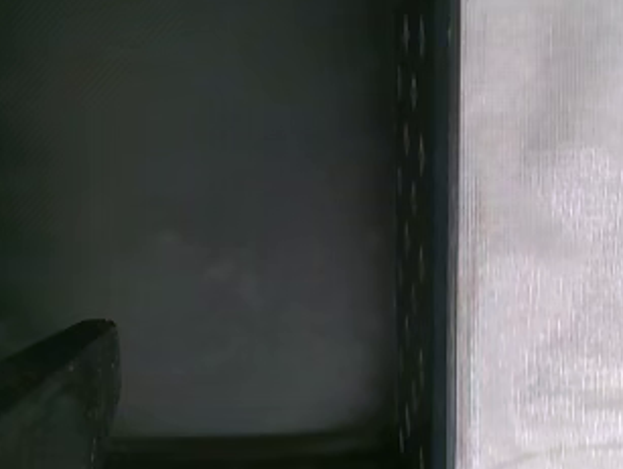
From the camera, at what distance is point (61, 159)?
209mm

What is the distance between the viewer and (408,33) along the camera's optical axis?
0.174 meters

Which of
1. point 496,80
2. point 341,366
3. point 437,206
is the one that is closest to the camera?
point 437,206

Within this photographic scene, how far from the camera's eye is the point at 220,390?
0.225 m

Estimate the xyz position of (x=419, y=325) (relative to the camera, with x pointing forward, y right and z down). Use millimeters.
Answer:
(180, 25, 21)

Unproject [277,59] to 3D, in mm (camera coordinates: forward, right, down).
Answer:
(199, -9, -44)

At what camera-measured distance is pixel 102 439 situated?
4.04 inches

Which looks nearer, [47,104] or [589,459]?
[47,104]

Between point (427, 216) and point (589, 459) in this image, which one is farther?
point (589, 459)

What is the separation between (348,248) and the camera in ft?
0.697

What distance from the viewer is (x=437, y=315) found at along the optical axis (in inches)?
6.42

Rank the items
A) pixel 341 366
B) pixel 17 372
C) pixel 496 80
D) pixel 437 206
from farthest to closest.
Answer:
pixel 341 366 → pixel 496 80 → pixel 437 206 → pixel 17 372

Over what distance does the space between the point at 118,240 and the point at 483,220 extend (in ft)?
0.322

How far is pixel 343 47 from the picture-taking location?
198 millimetres

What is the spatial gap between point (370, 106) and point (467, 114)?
25 millimetres

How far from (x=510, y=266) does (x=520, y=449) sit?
56 millimetres

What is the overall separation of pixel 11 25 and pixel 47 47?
10mm

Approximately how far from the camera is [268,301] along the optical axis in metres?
0.217

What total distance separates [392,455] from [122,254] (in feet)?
0.312

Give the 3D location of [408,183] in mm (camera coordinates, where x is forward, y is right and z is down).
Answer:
(183, 23, -12)

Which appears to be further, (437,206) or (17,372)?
(437,206)

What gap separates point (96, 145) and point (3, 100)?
0.086 feet

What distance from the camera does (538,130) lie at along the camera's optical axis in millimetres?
203
